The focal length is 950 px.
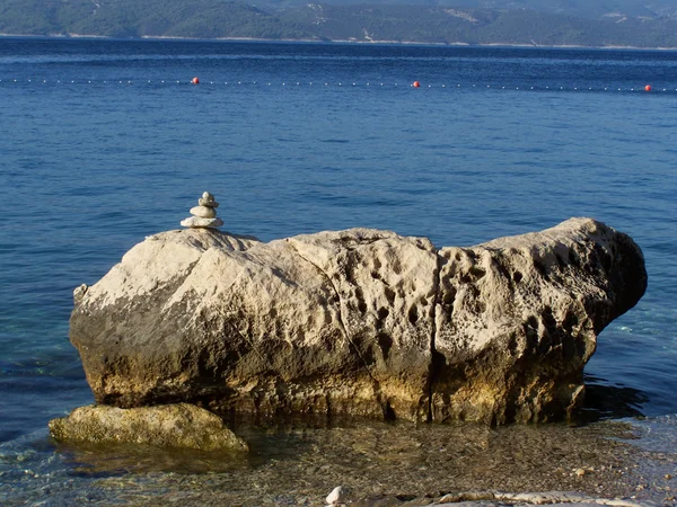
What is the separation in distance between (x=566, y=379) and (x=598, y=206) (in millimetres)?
13742

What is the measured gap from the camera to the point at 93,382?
367 inches

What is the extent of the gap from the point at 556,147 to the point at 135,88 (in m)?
30.8

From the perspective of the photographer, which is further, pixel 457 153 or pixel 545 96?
pixel 545 96

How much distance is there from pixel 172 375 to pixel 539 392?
3.59 meters

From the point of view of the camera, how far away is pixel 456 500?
7250 millimetres

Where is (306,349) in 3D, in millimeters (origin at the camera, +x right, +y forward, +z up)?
(-306, 9070, -919)

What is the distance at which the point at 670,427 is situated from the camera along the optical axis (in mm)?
9617

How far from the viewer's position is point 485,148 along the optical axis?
3156cm

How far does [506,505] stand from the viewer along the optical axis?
23.0 feet

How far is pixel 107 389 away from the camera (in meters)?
9.25

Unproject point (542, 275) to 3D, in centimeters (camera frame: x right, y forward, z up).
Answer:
(202, 945, -22)

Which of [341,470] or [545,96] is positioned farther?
[545,96]

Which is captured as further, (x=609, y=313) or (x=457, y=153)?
(x=457, y=153)

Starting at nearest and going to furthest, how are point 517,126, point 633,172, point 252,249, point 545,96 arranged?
point 252,249 < point 633,172 < point 517,126 < point 545,96

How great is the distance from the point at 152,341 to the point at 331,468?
2093 millimetres

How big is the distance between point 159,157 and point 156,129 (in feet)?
23.6

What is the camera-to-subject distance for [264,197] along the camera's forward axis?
22484mm

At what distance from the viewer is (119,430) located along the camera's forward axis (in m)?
9.02

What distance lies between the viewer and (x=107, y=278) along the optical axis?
952 centimetres

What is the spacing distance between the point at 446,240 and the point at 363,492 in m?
10.8

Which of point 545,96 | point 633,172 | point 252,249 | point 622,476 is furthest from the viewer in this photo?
point 545,96

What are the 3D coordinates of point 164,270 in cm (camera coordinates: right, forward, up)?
(-171, 933, -17)
